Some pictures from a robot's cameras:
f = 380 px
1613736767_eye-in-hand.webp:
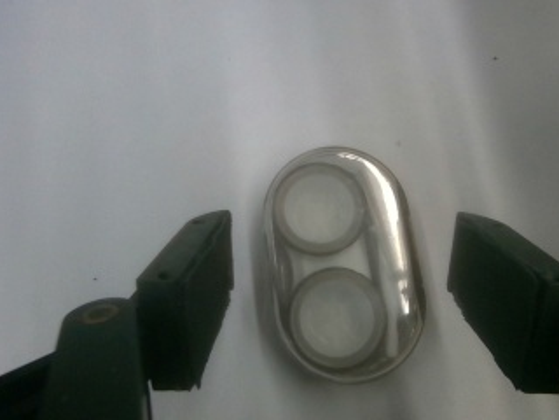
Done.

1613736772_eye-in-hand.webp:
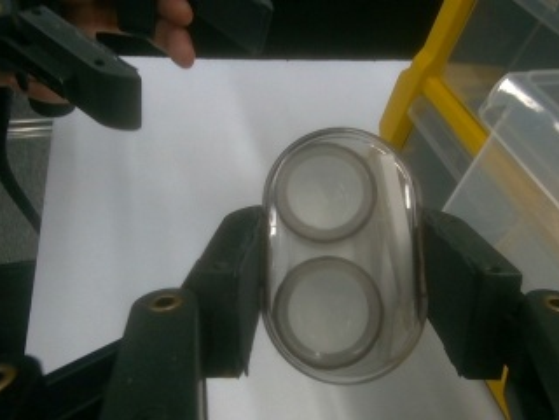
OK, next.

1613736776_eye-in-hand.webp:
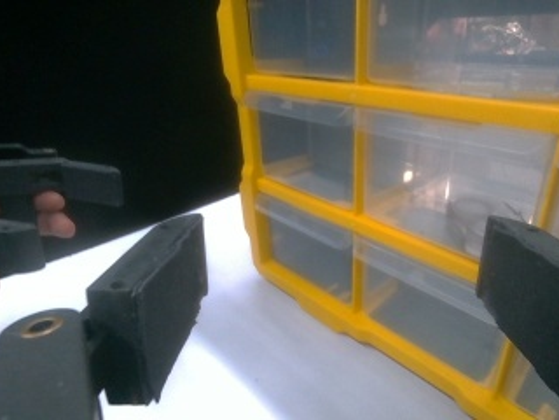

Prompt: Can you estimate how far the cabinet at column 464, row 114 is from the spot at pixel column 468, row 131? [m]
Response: The distance separating the spot at pixel column 468, row 131 and the cabinet at column 464, row 114 is roughly 0.010 meters.

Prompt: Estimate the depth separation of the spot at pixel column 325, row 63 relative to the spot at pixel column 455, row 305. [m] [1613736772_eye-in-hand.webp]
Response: Relative to the spot at pixel column 455, row 305, the spot at pixel column 325, row 63 is further back by 0.410 meters.

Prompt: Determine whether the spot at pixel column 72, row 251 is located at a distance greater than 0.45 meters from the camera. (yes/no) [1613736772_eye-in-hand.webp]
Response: No.

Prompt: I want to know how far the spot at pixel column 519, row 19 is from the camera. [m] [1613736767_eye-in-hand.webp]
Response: The camera sees the spot at pixel column 519, row 19 at a depth of 0.137 meters.

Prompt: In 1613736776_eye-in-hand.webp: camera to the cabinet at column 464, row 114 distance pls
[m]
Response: The camera depth at the cabinet at column 464, row 114 is 0.192 meters.

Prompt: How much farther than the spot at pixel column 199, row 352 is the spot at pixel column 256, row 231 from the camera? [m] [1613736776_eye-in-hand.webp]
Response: The distance from the camera to the spot at pixel column 256, row 231 minus the distance to the spot at pixel column 199, row 352 comes out to 0.053 meters.

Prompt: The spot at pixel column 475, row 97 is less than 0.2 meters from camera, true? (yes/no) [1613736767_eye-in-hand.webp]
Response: Yes.

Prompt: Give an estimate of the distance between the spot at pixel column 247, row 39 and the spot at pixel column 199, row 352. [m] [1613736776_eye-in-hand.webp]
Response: distance from the spot at pixel column 247, row 39 to the spot at pixel column 199, row 352 is roughly 0.270 meters

